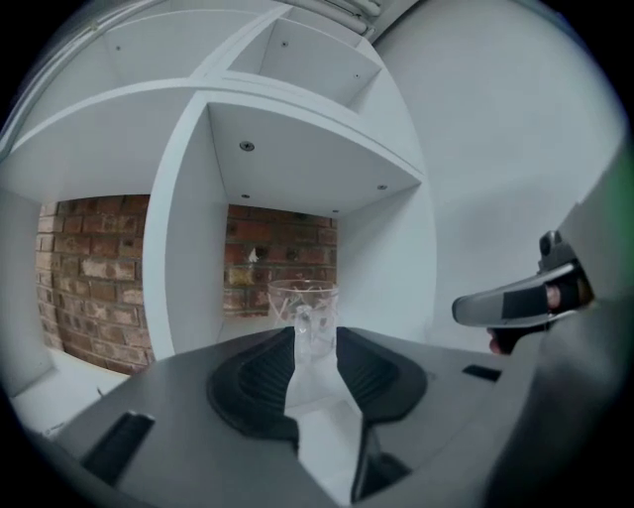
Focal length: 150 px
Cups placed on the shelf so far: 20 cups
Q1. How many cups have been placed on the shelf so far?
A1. So far, 20 cups have been placed on the shelf.

Q2. Is the cup at (304, 298) in excess of 0.09 m from the lens?
A2. Yep.

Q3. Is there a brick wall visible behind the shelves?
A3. Yes, there is.

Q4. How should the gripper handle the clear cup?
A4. Grip it gently and keep it upright, since it may be breakable.

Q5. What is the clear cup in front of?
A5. A brick wall seen through the shelf

